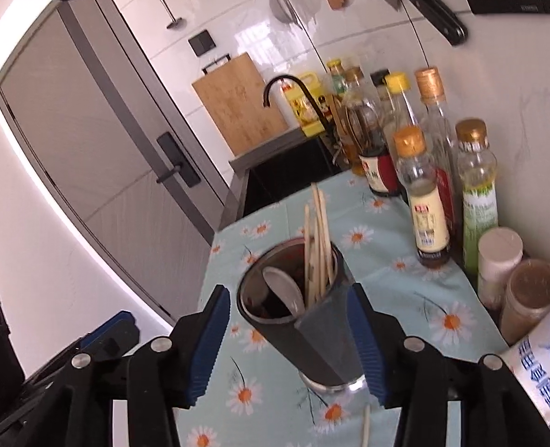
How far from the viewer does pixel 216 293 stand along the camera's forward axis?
0.113 m

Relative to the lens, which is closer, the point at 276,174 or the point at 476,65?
the point at 476,65

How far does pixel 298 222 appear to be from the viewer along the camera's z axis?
0.629 m

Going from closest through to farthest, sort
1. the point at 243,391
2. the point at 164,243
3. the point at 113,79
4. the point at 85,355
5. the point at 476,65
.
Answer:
the point at 85,355 → the point at 476,65 → the point at 243,391 → the point at 113,79 → the point at 164,243

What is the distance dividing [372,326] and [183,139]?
121.5 centimetres

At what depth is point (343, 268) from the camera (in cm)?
23.5

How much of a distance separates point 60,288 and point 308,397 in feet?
4.792

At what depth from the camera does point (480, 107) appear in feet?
0.750

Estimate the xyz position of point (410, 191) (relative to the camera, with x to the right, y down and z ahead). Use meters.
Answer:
(0.162, -0.038, 0.308)

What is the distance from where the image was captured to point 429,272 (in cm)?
35.5

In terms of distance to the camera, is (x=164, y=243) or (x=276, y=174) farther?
(x=164, y=243)

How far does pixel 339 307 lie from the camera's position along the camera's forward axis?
0.226 metres

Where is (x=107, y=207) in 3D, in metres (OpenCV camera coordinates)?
(-0.893, -0.082, 1.310)

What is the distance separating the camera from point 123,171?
3.992 feet

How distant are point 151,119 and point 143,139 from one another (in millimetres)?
103

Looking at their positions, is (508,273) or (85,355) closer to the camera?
(85,355)

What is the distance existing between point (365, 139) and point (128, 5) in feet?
3.712

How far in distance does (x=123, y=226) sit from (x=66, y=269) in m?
0.433

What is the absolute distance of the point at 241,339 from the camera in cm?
43.8

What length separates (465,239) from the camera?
0.953ft

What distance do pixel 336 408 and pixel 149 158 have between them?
1241mm

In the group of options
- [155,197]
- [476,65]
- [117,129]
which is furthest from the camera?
[155,197]

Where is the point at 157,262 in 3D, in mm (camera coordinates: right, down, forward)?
(-677, 225, 1507)
